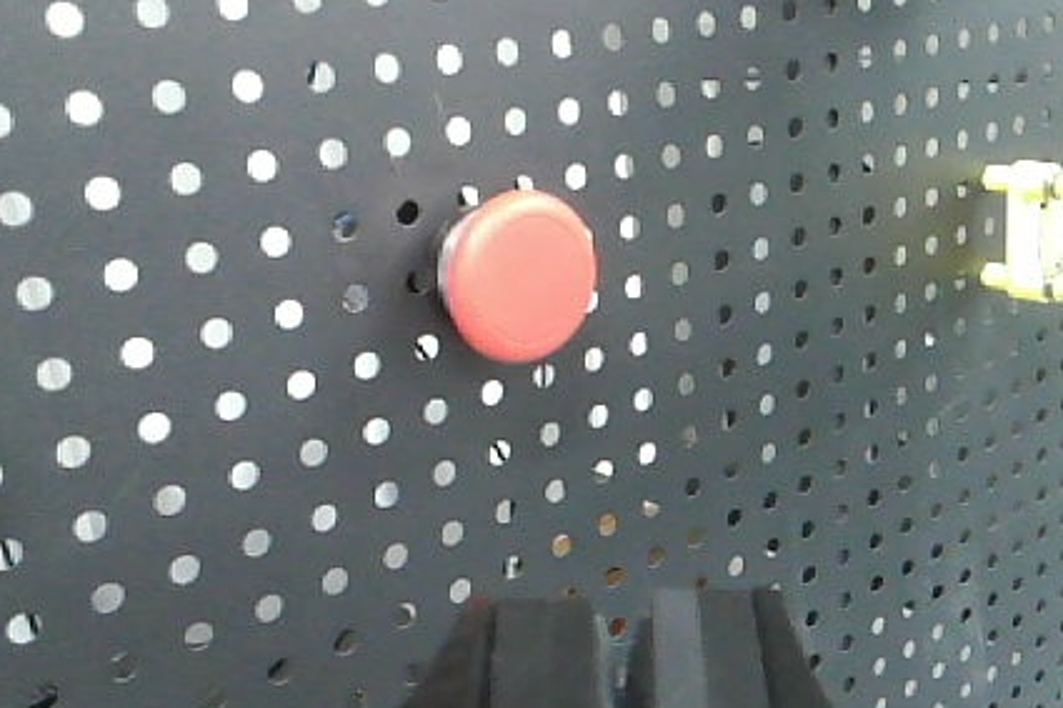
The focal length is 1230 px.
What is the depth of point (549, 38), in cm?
29.7
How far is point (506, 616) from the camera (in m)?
0.107
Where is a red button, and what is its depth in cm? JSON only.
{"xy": [516, 273], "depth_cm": 26.7}
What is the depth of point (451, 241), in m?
0.267
